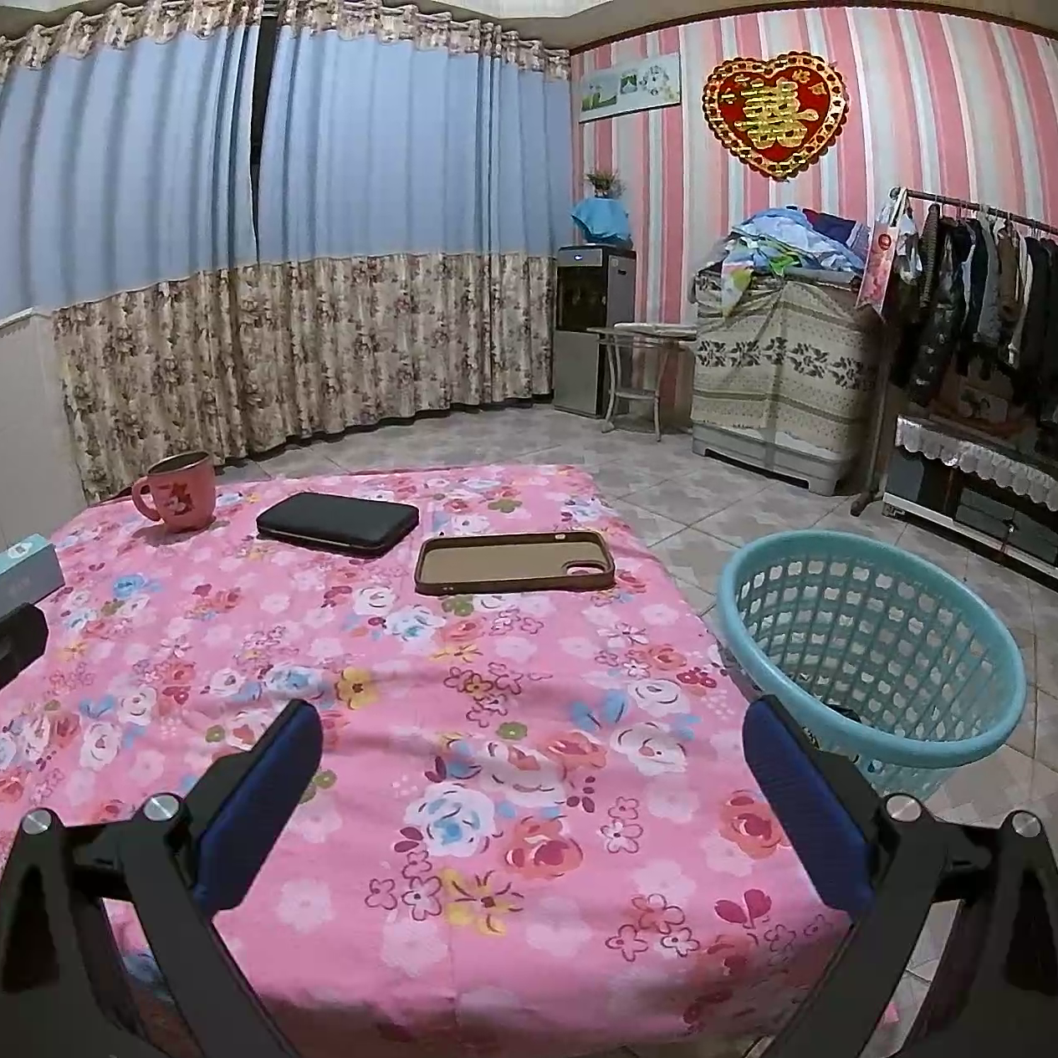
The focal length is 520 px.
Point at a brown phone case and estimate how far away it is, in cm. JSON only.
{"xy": [516, 560], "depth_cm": 40.9}
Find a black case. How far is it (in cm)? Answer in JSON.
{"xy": [334, 523], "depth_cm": 44.3}
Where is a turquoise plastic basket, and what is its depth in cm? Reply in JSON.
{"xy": [845, 621], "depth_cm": 41.0}
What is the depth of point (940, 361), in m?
1.275
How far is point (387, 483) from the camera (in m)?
0.562
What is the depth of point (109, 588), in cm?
35.7
